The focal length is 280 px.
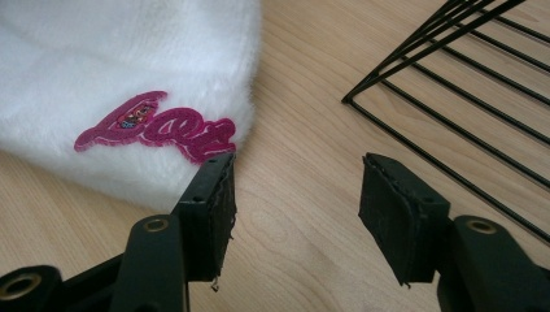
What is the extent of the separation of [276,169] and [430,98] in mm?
123

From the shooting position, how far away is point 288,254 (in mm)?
155

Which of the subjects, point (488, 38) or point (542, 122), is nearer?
point (542, 122)

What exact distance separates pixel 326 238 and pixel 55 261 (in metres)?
0.15

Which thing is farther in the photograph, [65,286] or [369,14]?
[369,14]

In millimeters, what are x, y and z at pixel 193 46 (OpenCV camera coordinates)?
(-55, -75, 193)

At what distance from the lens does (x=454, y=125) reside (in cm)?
18.7

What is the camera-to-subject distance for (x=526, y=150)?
18.2 centimetres

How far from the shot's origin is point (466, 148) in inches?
7.19

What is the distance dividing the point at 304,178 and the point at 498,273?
126mm

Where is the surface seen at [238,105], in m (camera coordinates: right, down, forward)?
(-0.022, -0.030, 0.168)

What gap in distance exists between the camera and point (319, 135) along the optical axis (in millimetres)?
189

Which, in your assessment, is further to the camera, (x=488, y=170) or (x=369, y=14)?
(x=369, y=14)

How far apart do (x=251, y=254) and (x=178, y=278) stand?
0.11 metres

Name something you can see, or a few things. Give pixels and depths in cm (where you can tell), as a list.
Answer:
- hat [122,64]: 18.2 cm
- black wire rack [465,92]

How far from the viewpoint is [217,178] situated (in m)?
0.08

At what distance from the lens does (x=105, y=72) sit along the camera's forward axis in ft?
0.57

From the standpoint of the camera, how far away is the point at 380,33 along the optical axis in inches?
9.14
